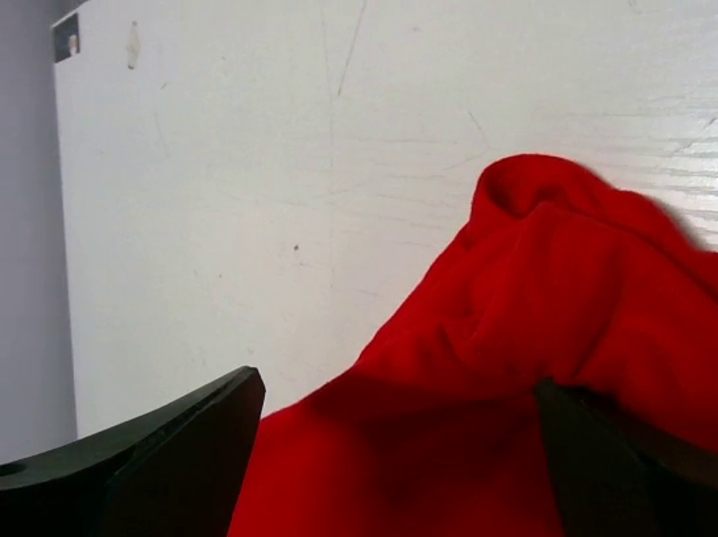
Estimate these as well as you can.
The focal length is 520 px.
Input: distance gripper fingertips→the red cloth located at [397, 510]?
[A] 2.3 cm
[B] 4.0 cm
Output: [B] 4.0 cm
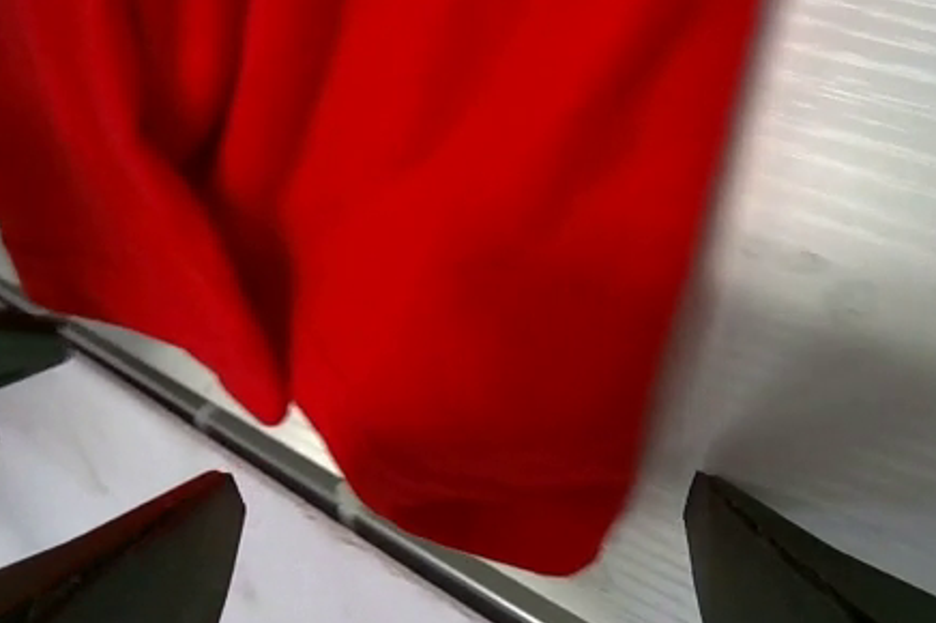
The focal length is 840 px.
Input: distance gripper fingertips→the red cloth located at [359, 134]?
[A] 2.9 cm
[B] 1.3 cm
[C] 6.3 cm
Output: [C] 6.3 cm
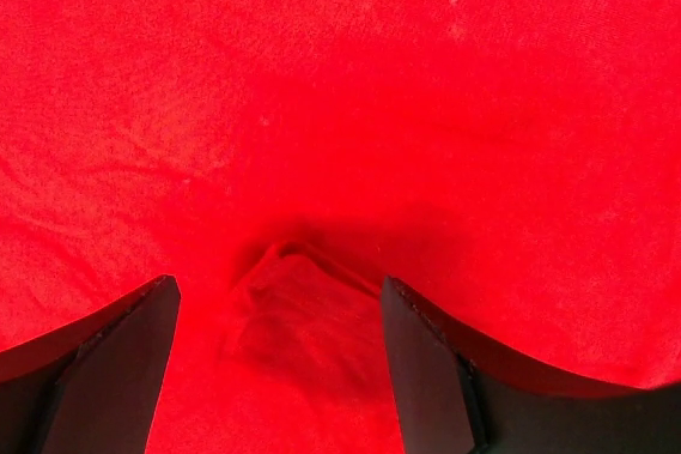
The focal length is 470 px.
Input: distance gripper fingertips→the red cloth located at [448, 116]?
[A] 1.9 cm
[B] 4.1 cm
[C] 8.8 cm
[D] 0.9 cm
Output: [C] 8.8 cm
